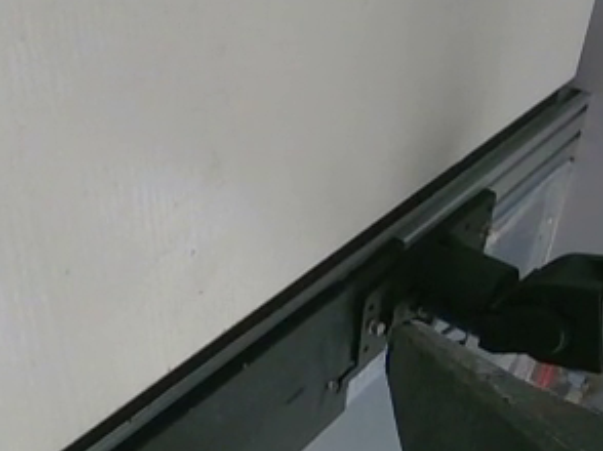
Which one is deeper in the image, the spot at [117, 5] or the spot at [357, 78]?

the spot at [357, 78]

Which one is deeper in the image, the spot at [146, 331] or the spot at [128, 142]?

the spot at [146, 331]

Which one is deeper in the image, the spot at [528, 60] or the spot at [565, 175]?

the spot at [565, 175]

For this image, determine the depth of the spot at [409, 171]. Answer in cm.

58.4 cm

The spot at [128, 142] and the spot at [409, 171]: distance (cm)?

28.6 cm

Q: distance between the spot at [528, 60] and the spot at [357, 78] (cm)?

26.3 cm

